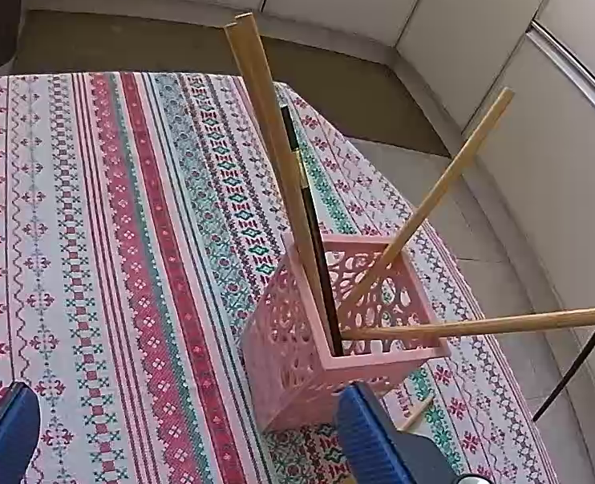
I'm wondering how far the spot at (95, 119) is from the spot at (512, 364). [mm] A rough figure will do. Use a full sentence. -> The distance separating the spot at (512, 364) and the spot at (95, 119) is roughly 773 millimetres.
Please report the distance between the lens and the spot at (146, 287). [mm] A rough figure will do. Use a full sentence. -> The distance from the camera to the spot at (146, 287) comes out to 319 millimetres.
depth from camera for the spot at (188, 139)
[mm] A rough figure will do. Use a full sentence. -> The camera sees the spot at (188, 139) at a depth of 424 millimetres.
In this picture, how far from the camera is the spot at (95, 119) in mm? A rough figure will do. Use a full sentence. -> The camera is separated from the spot at (95, 119) by 396 millimetres.
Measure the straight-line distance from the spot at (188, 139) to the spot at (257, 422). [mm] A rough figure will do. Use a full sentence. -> A string stretched from the spot at (188, 139) to the spot at (257, 422) would measure 253 millimetres.
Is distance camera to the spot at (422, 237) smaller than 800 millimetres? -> yes
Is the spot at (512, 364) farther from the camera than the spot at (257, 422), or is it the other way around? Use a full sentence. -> Between the spot at (257, 422) and the spot at (512, 364), the one that lies farther from the camera is the spot at (512, 364).
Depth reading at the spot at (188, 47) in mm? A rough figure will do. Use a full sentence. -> The spot at (188, 47) is at a depth of 1062 millimetres.
